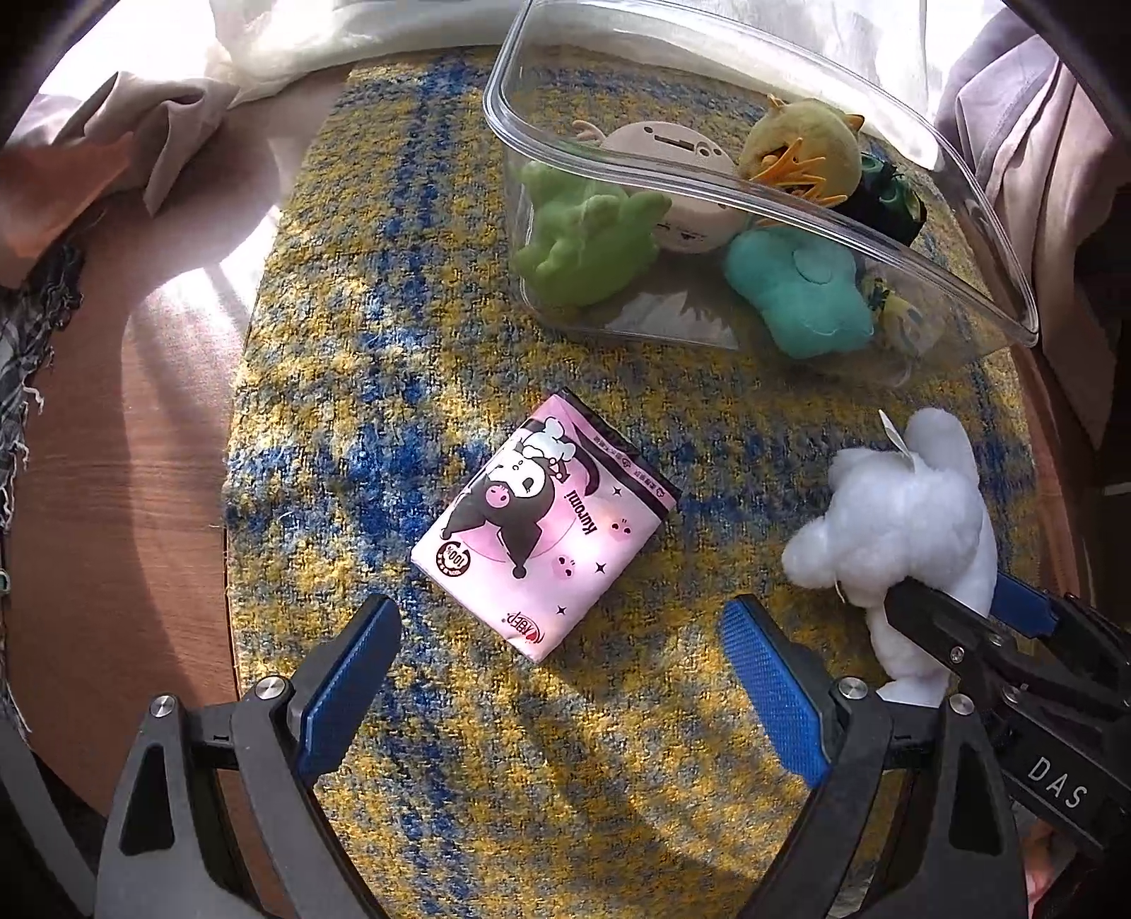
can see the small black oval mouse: false
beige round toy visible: true
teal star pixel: (799, 290)
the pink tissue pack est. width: 7.1cm
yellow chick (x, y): (806, 156)
